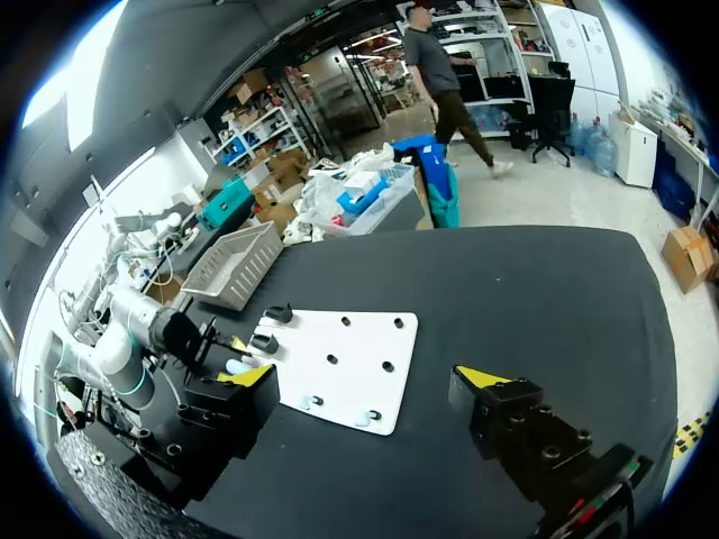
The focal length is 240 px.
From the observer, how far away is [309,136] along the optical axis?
2922 millimetres

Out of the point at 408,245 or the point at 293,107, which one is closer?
the point at 408,245

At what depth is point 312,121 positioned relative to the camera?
281.0 centimetres

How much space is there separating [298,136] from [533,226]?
11.682 ft

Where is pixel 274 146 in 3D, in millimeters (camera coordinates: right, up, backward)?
(-1507, 2275, -3305)

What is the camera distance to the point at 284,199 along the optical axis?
2180 mm

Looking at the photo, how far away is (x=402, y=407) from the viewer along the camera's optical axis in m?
0.238

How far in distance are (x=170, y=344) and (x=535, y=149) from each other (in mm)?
2862

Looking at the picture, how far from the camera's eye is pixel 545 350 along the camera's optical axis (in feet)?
0.669

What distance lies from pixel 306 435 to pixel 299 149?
11.411 feet

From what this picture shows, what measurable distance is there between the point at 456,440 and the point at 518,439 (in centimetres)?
18.7

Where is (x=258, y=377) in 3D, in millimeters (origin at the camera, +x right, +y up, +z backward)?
(-47, -42, -91)

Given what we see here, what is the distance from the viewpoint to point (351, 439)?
232mm

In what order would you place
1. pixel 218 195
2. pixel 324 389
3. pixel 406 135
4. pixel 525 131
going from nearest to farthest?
1. pixel 324 389
2. pixel 218 195
3. pixel 525 131
4. pixel 406 135

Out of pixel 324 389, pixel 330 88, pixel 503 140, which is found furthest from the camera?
pixel 330 88

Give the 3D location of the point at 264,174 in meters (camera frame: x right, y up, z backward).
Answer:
(-1.346, 1.448, -2.758)

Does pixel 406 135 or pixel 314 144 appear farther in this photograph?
pixel 406 135

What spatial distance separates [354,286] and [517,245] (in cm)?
27.9

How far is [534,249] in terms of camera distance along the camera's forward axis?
294 millimetres

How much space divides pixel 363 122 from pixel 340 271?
17.905ft

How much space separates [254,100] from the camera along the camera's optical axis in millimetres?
2564

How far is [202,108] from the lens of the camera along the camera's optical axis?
9.689 ft

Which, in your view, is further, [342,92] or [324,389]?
[342,92]
